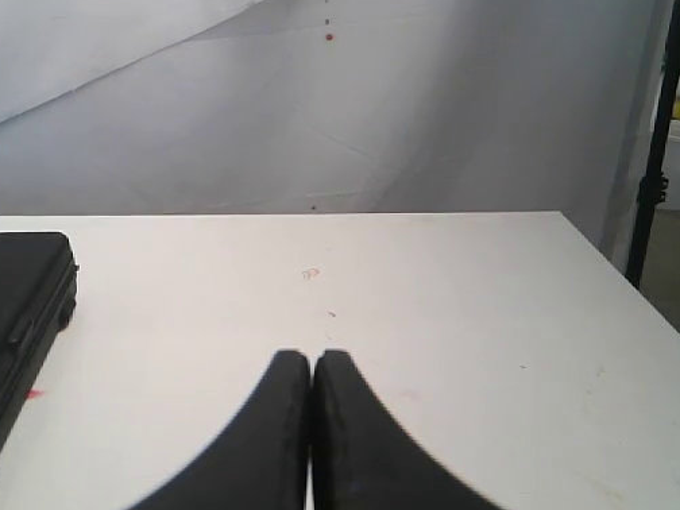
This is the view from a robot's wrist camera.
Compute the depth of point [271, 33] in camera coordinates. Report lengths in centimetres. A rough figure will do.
90 centimetres.
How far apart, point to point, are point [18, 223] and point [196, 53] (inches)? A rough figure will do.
14 inches.
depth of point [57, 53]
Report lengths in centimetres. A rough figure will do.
86 centimetres.
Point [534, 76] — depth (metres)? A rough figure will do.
0.97 metres.
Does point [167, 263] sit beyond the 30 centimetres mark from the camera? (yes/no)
Yes.
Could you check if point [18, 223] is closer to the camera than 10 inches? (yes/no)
No.
